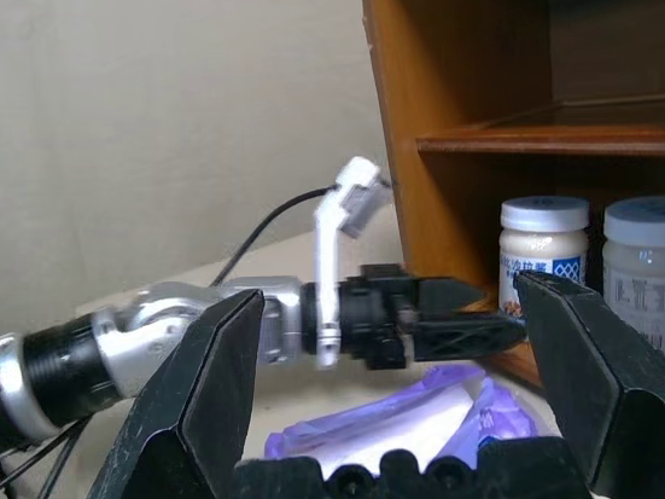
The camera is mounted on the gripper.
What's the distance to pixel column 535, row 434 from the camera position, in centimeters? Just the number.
22.6
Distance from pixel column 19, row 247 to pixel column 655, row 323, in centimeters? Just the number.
91.4
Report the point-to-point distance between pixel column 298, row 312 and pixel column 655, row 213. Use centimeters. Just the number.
21.1
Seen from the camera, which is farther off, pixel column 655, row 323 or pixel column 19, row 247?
pixel column 19, row 247
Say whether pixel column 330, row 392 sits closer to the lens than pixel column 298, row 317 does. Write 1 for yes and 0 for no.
0
